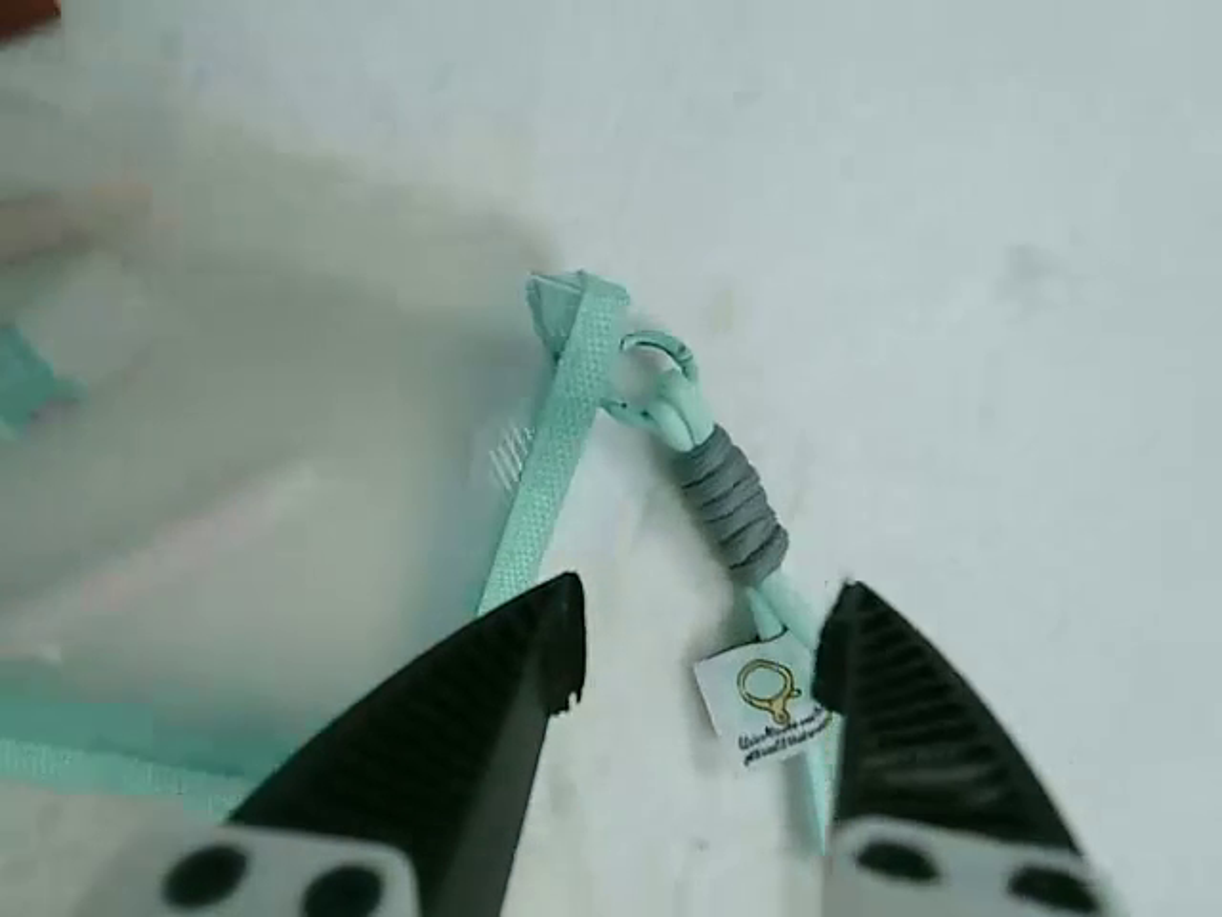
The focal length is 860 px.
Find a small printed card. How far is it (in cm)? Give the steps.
Position in the image: (766, 715)
Edge pixels: (747, 644), (784, 757)
Apparent size = sqrt((784 - 747)^2 + (757 - 644)^2) = 119 px
Actual size ≈ 3.1 cm
Distance = focal length * actual size / apparent size = 860 * 3.1 / 119 = 22.4 cm
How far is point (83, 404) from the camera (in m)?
0.19
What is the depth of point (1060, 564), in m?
0.23
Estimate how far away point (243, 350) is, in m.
0.19
